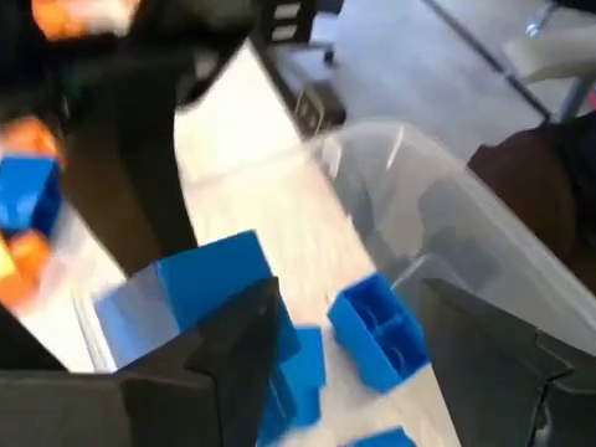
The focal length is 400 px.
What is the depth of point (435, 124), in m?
1.724
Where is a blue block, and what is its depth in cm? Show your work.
Location: (375, 324)
Endpoints: (350, 287), (407, 379)
Size in pixels = √((407 − 350)² + (379 − 287)²) = 108 px
Real size ≈ 6.3 cm
Distance = focal length × real size ÷ size in pixels = 400 × 6.3 ÷ 108 = 23.3 cm
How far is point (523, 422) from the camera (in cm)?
6.2
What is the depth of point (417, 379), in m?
0.292
